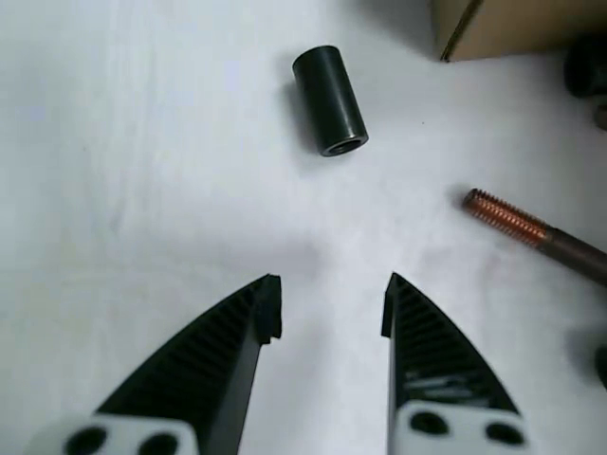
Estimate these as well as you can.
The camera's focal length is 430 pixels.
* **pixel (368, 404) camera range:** 6.1 inches
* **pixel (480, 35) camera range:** 6.1 inches
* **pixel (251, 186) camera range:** 6.6 inches
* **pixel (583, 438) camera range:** 5.9 inches
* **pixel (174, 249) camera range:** 6.5 inches
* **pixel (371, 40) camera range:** 6.9 inches
